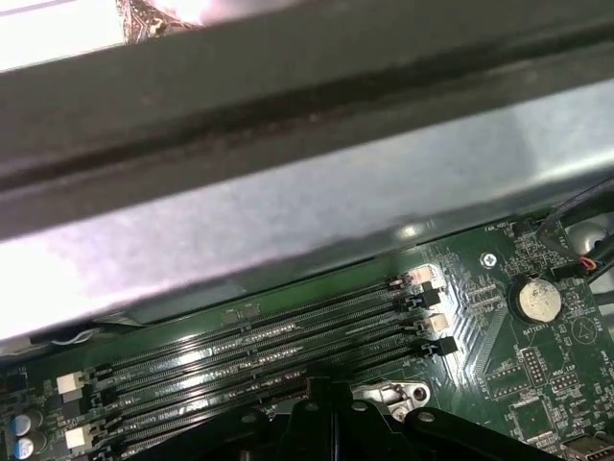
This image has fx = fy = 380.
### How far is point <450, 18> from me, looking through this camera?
3.0 cm

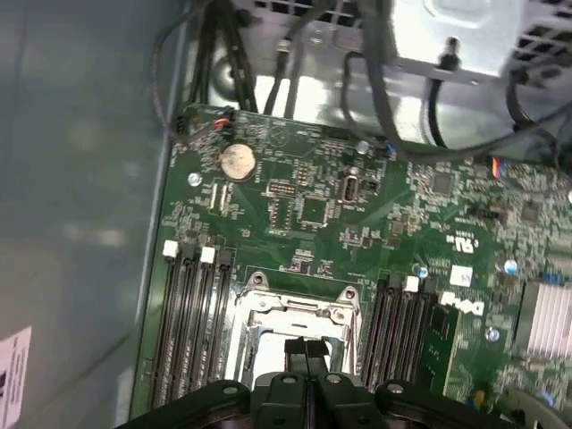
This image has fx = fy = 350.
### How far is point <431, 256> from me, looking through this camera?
21.7 cm

